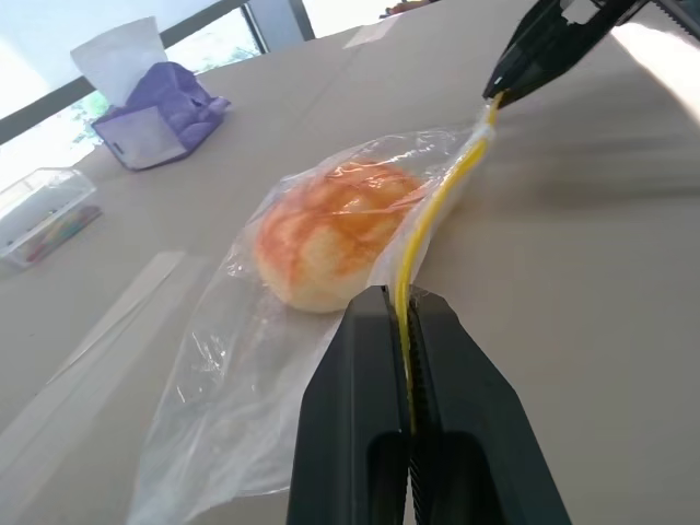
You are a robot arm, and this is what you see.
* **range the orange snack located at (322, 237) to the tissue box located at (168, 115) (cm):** 32.6
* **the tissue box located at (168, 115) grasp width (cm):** 8.2
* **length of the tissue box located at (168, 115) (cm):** 12.4
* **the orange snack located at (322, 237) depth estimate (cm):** 19.1
